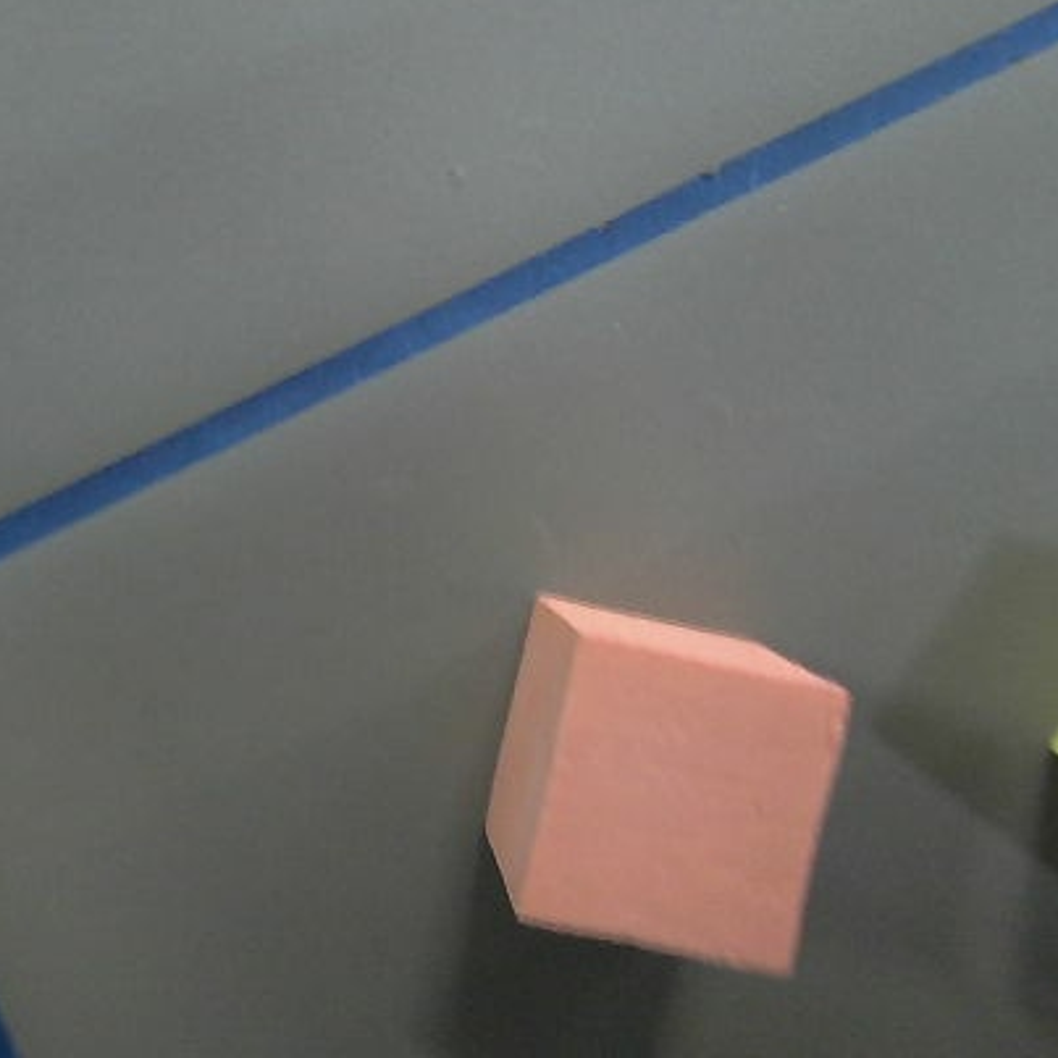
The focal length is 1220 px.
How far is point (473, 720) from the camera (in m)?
0.318
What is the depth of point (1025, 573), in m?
0.320
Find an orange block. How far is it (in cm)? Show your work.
Pixel: (668, 762)
Endpoints: (503, 751), (821, 822)
Size in pixels = √((821 − 503)² + (822 − 751)²) = 326 px
Real size ≈ 7.5 cm
Depth = focal length × real size ÷ size in pixels = 1220 × 7.5 ÷ 326 = 28.1 cm
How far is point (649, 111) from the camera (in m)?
0.321
